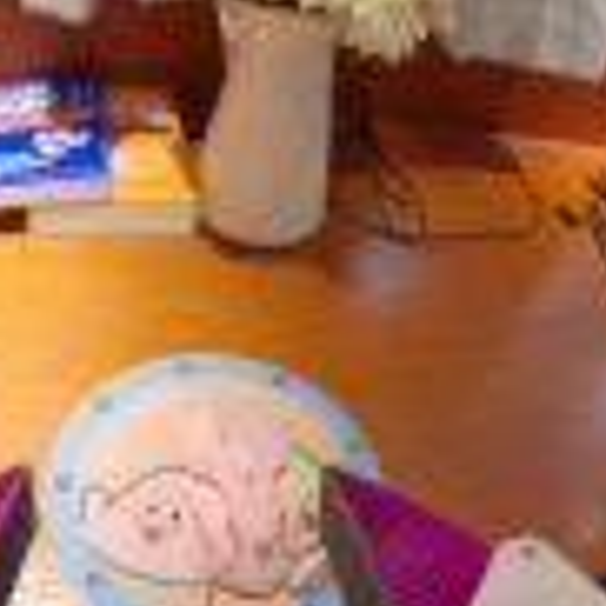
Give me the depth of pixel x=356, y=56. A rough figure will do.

The distance between the lens and pixel x=356, y=56 is 656 millimetres.

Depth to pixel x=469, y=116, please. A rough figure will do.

Pixel x=469, y=116 has a depth from the camera of 782 millimetres.

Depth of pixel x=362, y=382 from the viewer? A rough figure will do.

The range from the camera to pixel x=362, y=382 is 445 millimetres.

